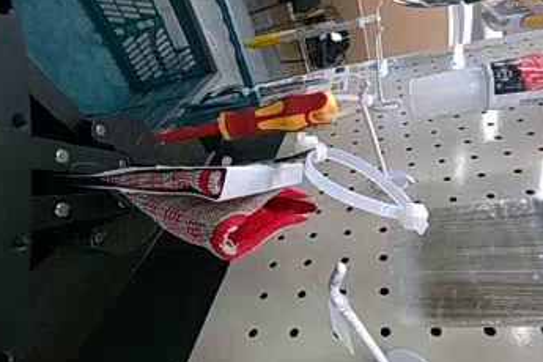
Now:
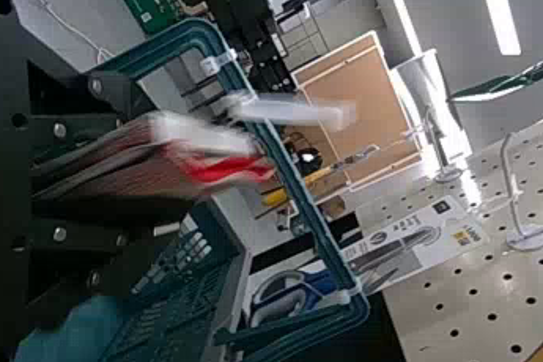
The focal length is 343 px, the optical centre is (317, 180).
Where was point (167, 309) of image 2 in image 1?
[161, 92]
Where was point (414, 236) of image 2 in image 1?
[312, 81]
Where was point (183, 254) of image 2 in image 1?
[177, 61]
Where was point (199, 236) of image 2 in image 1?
[189, 52]
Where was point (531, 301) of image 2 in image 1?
[357, 130]
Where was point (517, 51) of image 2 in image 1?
out of view
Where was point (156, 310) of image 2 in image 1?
[154, 93]
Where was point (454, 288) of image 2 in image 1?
hidden
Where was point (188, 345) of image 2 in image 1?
[167, 107]
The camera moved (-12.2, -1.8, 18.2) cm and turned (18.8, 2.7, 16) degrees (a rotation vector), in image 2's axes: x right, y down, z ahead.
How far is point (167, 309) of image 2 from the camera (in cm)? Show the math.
Same point in image 1: (161, 92)
Lens distortion: small
Corrected for the turn = (161, 92) rotated by (-18.8, -2.7, -16) degrees = (140, 253)
Parallax in y = 253 - 309 = -56 px
Pixels from centre = 253 - 180 = 73 px
Depth = (focal length * move down - pixels from centre * move ahead) / parallax = (343 * (-1.8) - 73 * 18.2) / (-56) = (-617.4 - 1328.6) / (-56) = -1946 / (-56) = 34.8 cm
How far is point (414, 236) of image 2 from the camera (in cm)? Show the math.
Same point in image 1: (312, 81)
Lens distortion: small
Corrected for the turn = (312, 81) rotated by (-18.8, -2.7, -16) degrees = (286, 202)
Parallax in x = 286 - 414 = -128 px
Pixels from centre = 286 - 317 = -31 px
Depth = (focal length * move right - pixels from centre * move ahead) / parallax = (343 * (-12.2) - (-31) * 18.2) / (-128) = (-4184.6 - (-564.2)) / (-128) = -3620.4 / (-128) = 28.3 cm
